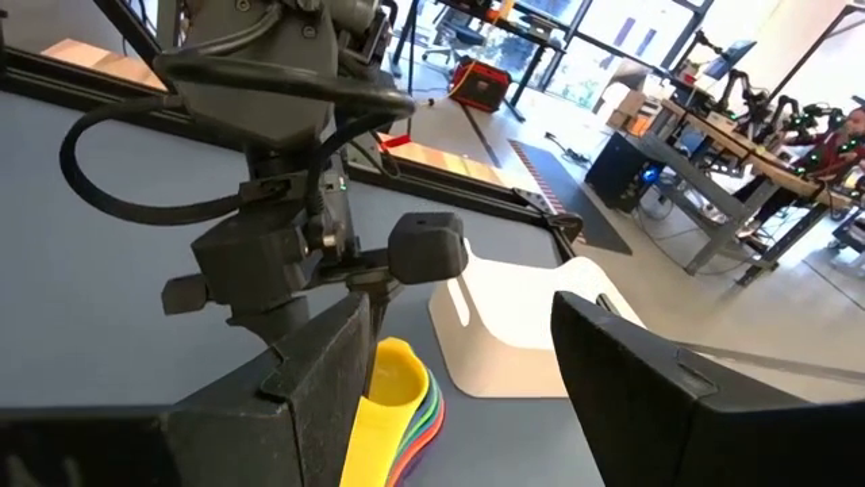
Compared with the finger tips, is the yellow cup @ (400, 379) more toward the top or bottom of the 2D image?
The yellow cup @ (400, 379) is closer to the bottom edge than the finger tips.
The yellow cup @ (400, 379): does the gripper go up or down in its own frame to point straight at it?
To aim directly at the yellow cup @ (400, 379), the end effector must shift, in its own frame, down.
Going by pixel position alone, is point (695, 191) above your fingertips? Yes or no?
Yes.
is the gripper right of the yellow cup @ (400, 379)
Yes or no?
yes
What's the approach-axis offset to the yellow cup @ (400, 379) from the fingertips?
In the gripper's forward direction, the gap from the tips to the yellow cup @ (400, 379) measures 13.8 cm.
